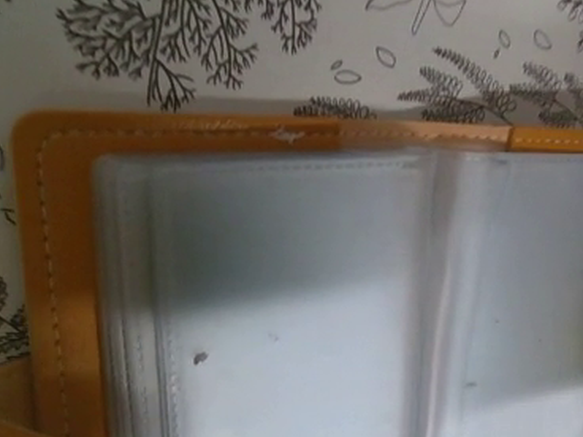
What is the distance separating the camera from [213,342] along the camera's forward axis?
0.114m

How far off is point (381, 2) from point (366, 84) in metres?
0.017

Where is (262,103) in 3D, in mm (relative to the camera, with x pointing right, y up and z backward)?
(-5, 22, -122)

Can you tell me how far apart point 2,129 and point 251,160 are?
39 mm

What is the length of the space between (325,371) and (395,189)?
4.0 centimetres

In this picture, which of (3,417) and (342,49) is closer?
(3,417)

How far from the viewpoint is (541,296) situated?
15.2 cm

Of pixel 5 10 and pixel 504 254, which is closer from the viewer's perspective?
pixel 5 10

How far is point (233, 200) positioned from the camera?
0.367 feet

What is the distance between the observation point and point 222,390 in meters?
0.116

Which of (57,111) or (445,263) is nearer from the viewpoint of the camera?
(57,111)

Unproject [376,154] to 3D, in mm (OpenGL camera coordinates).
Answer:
(17, 13, -124)

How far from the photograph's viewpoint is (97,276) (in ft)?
0.354

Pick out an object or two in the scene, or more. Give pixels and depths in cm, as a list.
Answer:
- card holder [67,295]: 10.7 cm

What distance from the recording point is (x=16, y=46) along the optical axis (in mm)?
103

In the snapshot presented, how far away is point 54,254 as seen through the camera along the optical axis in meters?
0.106

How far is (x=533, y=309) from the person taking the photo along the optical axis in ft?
0.499

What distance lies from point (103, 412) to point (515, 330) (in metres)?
0.099
